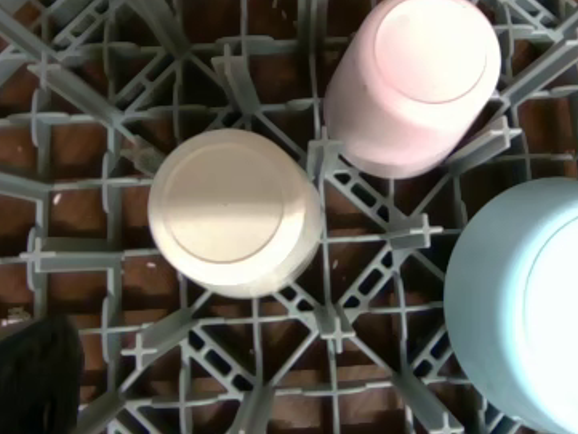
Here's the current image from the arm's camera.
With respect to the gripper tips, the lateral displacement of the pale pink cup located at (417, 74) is 34 millimeters to the right.
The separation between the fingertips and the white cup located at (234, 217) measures 100 millimeters.
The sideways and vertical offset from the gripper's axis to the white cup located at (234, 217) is 34 millimeters to the left and 24 millimeters down.
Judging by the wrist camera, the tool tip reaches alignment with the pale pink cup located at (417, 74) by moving up.
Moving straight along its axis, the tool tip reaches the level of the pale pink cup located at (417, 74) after 126 millimeters.
